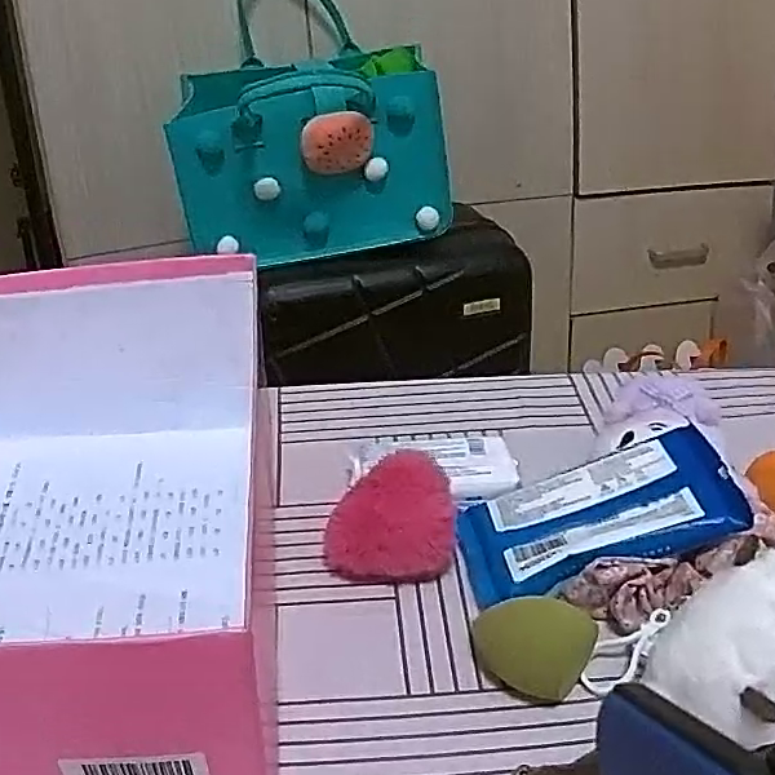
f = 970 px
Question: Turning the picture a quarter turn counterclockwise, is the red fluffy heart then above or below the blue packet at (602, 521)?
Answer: below

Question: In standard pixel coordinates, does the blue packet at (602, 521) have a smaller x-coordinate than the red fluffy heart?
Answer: no

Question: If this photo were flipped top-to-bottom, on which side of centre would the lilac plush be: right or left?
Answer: right

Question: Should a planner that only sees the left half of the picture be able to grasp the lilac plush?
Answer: no

